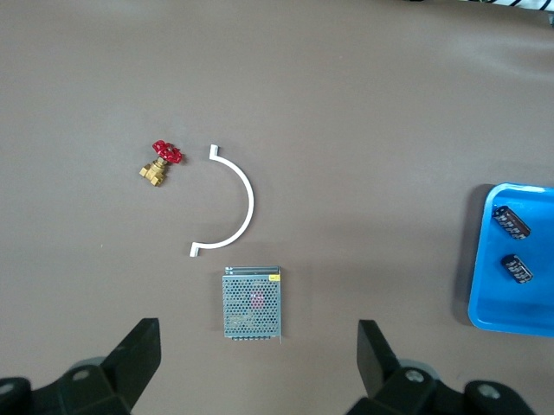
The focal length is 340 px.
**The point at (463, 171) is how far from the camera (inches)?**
Roughly 24 inches from the viewpoint.

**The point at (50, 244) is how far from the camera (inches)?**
Roughly 24 inches from the viewpoint.

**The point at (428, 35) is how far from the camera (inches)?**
Roughly 23 inches from the viewpoint.

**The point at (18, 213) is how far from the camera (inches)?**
Roughly 23 inches from the viewpoint.

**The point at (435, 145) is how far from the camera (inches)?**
Roughly 24 inches from the viewpoint.

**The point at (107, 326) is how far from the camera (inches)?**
Roughly 24 inches from the viewpoint.

